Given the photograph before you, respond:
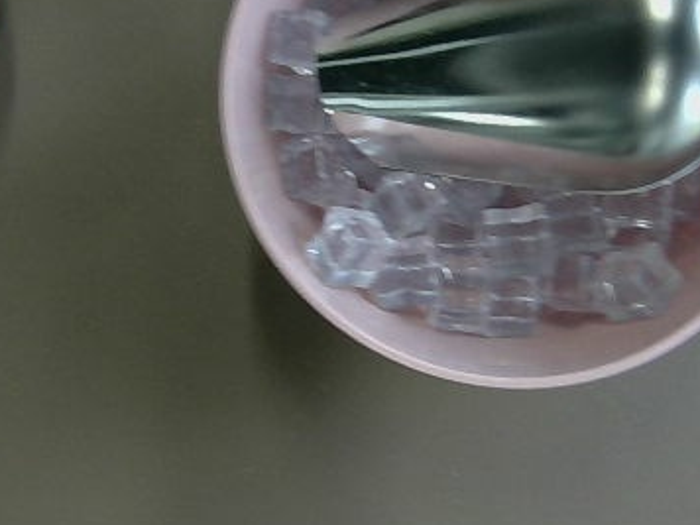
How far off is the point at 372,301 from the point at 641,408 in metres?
0.134

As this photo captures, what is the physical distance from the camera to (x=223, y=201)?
0.409 meters

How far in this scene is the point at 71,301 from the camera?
41.0 centimetres

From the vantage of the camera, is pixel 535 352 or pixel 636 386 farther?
pixel 636 386

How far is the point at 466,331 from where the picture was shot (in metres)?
0.354

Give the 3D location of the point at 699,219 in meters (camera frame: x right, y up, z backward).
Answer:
(0.132, 0.016, -0.344)

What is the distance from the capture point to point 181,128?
1.351ft

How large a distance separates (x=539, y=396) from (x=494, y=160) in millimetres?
127

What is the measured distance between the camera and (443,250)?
1.146 ft

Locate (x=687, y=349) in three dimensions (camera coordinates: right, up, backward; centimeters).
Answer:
(14.6, -3.7, -39.4)

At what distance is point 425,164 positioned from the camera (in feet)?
1.080

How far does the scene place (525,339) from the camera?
35.1cm

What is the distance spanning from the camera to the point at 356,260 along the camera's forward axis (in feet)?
1.113

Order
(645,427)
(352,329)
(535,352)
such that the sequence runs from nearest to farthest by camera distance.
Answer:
(352,329), (535,352), (645,427)

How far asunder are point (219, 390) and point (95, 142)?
126 mm

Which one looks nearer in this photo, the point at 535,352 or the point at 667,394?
the point at 535,352

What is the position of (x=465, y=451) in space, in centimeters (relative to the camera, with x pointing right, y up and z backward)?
(5.0, -8.2, -39.7)

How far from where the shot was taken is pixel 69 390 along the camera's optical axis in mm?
408

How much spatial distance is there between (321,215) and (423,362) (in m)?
0.075

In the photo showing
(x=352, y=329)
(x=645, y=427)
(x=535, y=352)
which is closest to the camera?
(x=352, y=329)

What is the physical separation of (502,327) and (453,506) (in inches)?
3.63
